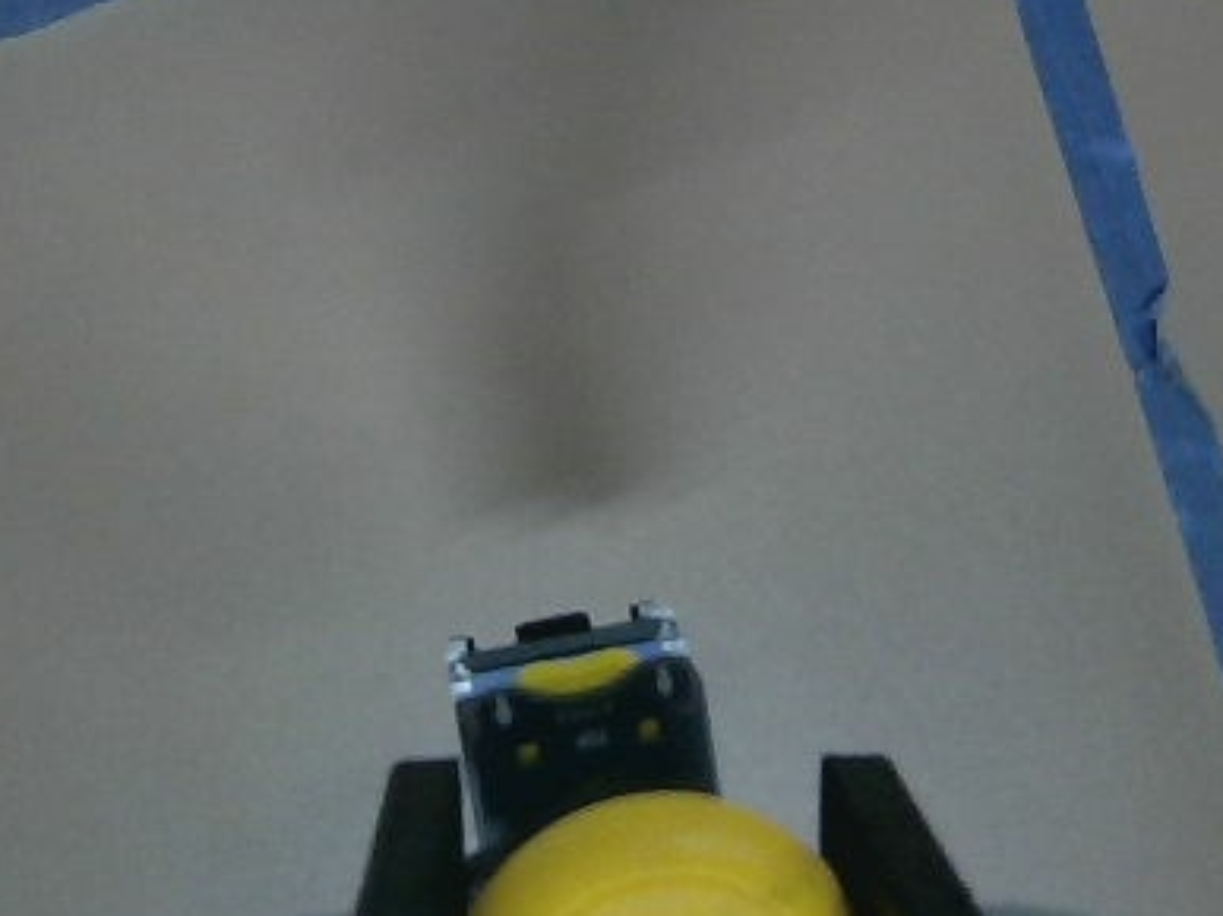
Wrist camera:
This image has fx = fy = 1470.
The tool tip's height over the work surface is 8.3 centimeters.
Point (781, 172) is 0.0 centimeters above the work surface.
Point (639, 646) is 6.3 centimeters above the work surface.
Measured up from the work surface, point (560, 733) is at 7.0 centimeters.
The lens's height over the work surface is 22.7 centimeters.
